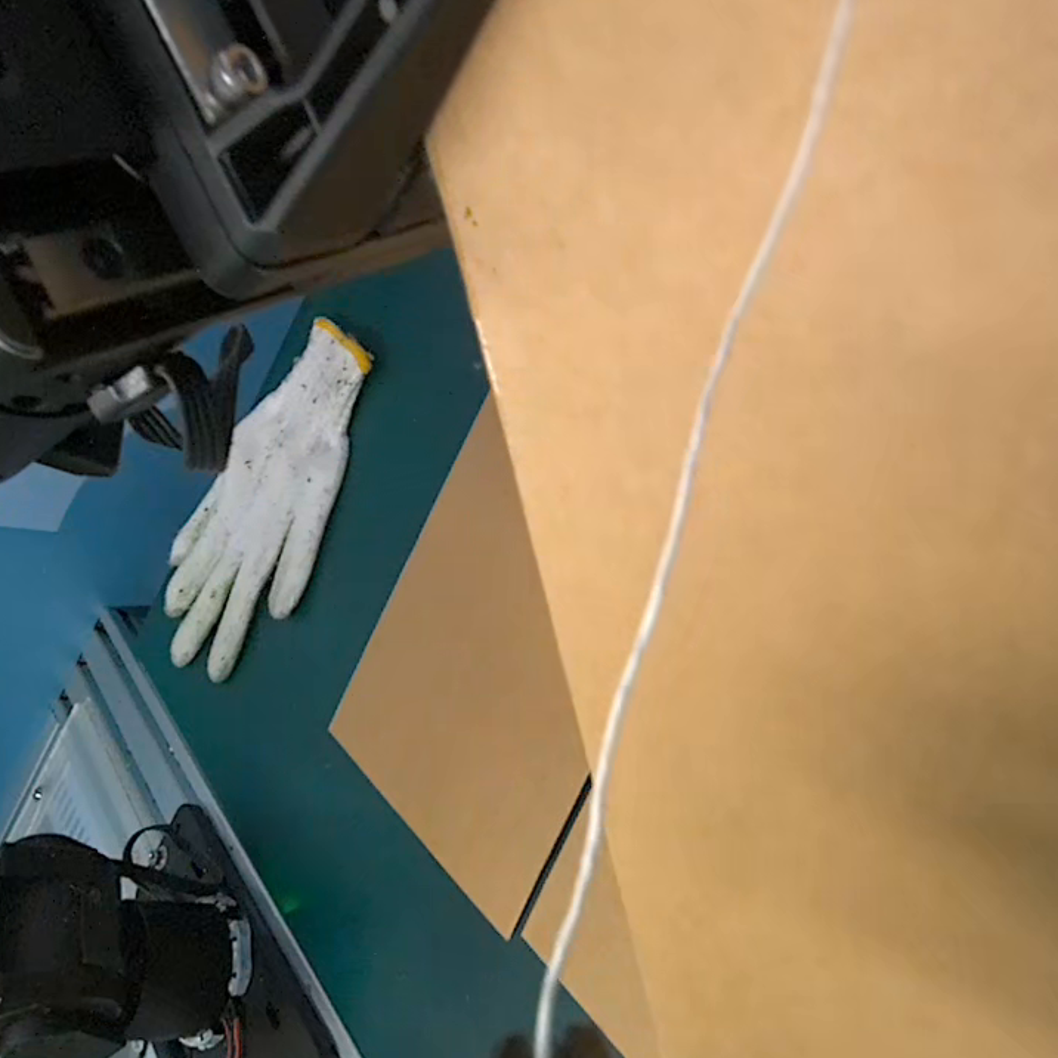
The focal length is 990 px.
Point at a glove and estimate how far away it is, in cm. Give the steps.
Pixel: (246, 544)
Edges: (183, 666), (361, 347)
Apparent span = √((361 − 183)² + (666 − 347)²) = 365 px
Actual span ≈ 23.5 cm
Distance = focal length × actual span / apparent span = 990 × 23.5 / 365 = 63.7 cm
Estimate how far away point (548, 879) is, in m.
0.431
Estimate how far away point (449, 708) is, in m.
0.502
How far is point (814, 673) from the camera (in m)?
0.124
